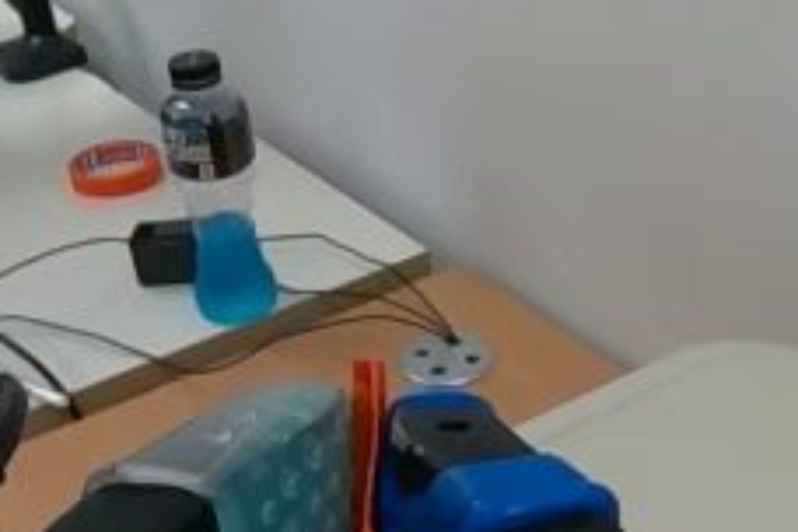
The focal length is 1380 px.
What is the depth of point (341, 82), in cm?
127.9
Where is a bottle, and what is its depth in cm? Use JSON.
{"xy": [204, 117], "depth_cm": 105.7}
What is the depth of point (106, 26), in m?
1.72
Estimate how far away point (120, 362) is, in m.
1.12
